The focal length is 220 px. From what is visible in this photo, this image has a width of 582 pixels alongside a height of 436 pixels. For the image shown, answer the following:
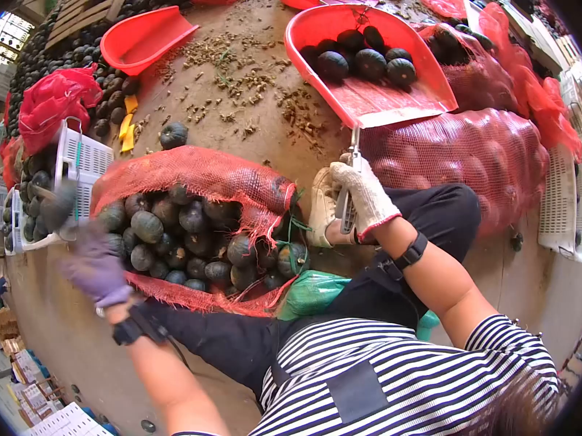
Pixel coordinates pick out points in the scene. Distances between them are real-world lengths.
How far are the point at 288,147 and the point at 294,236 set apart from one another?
0.29 metres

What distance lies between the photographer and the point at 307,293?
0.47 m

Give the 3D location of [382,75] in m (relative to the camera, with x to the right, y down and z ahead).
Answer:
(0.298, -0.447, 0.559)

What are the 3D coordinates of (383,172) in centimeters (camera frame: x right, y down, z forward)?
(22.9, -11.0, 51.0)

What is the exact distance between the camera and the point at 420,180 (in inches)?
18.67

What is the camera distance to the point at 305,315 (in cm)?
44.7

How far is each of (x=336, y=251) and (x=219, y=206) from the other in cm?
37.1

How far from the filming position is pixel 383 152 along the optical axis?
50.0cm

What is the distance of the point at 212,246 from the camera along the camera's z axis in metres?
0.68

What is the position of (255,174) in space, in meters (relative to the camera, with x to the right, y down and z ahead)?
(-0.089, -0.109, 0.547)

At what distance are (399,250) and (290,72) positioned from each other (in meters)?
0.71

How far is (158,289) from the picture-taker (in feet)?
2.00

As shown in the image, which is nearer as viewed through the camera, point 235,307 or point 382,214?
point 382,214

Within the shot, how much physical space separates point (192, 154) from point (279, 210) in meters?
0.31

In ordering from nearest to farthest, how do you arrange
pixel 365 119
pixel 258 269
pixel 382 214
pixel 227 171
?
pixel 382 214 < pixel 365 119 < pixel 227 171 < pixel 258 269

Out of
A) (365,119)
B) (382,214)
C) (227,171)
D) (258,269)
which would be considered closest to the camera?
(382,214)

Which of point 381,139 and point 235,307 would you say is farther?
point 235,307

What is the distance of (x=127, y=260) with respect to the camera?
563mm

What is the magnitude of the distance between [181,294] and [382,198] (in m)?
0.62

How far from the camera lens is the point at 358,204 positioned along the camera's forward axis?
32.7 cm

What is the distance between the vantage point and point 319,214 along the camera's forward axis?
0.61 meters

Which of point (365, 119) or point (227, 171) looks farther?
point (227, 171)

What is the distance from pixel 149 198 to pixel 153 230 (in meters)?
0.16
